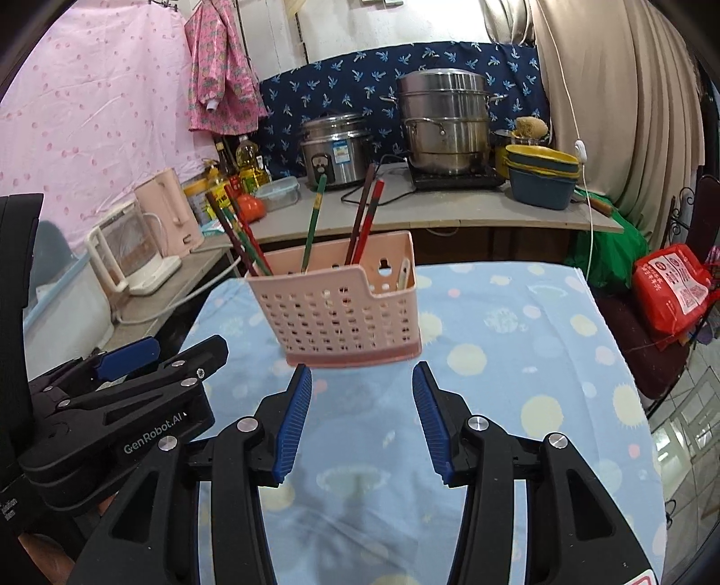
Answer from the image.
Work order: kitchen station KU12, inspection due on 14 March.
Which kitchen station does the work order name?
The work order names kitchen station KU12.
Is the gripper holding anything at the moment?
No, its jaws are open with nothing between them.
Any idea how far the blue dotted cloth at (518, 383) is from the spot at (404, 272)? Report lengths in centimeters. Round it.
19 centimeters
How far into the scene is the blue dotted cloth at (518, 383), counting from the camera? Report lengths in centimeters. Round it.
28 centimeters
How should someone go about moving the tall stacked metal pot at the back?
Check that it's cool first, then lift it with both hands by its side handles and keep it level.
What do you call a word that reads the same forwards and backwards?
It's called a palindrome.
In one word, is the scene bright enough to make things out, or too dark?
Bright
